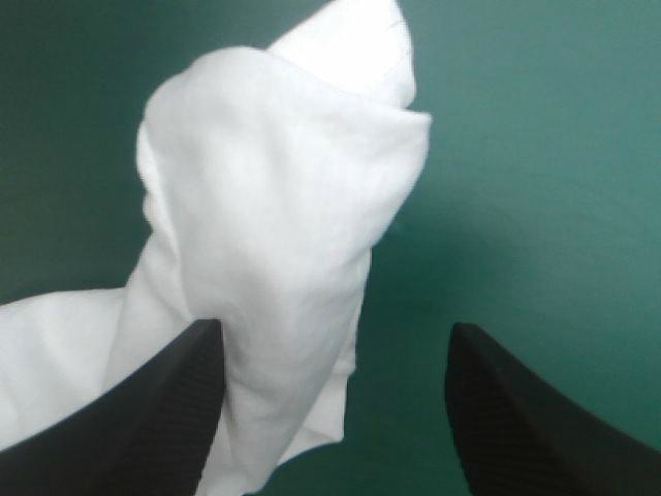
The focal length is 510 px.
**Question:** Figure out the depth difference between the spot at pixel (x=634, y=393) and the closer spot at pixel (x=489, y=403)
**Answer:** ~5.8 centimetres

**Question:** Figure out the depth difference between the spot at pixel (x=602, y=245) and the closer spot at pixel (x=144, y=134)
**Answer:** ~2.6 centimetres

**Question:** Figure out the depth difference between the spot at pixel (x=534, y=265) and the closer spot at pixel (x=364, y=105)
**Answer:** ~4.6 centimetres

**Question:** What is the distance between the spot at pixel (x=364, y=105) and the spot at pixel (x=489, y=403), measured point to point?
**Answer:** ~6.1 centimetres

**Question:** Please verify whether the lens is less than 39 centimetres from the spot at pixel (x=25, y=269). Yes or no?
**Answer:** yes

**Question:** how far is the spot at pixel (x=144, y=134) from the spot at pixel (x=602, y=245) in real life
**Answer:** ~12.7 centimetres

